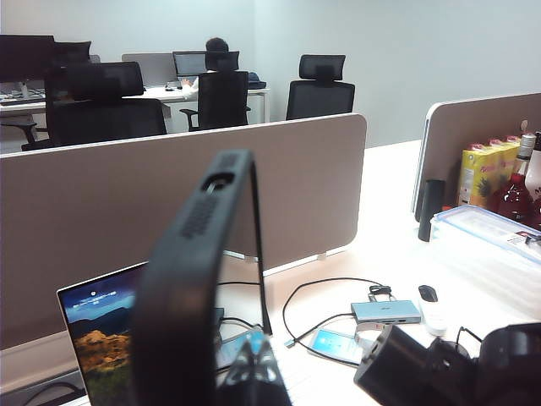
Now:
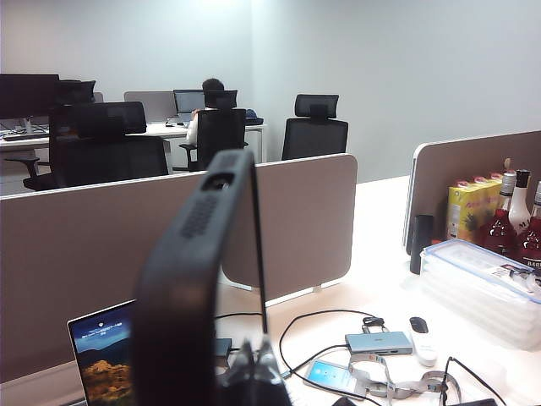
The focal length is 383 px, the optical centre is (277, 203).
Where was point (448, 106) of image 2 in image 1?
[460, 67]
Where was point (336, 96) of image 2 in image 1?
[343, 57]
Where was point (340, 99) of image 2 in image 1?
[346, 59]
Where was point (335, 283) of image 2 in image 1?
[340, 251]
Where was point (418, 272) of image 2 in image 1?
[427, 240]
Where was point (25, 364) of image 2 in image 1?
[19, 334]
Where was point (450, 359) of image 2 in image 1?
[461, 329]
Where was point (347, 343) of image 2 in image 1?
[352, 312]
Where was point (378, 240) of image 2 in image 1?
[385, 207]
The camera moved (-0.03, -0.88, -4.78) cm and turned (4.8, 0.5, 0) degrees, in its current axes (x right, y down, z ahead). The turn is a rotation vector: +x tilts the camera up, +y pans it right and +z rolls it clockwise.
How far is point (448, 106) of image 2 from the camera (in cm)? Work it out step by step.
Match in image 1: (460, 67)
Lens distortion: small
With the camera's turn undone = (460, 67) rotated by (-4.8, -0.5, 0) degrees = (451, 103)
Disparity in x = 451 - 448 = 3 px, too small to triangulate
Estimated depth: about 262.1 cm
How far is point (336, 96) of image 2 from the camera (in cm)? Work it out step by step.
Match in image 1: (343, 57)
Lens distortion: small
With the camera's turn undone = (343, 57) rotated by (-4.8, -0.5, 0) degrees = (338, 93)
Disparity in y = 93 - 96 = -3 px, too small to triangulate
Estimated depth: about 260.3 cm
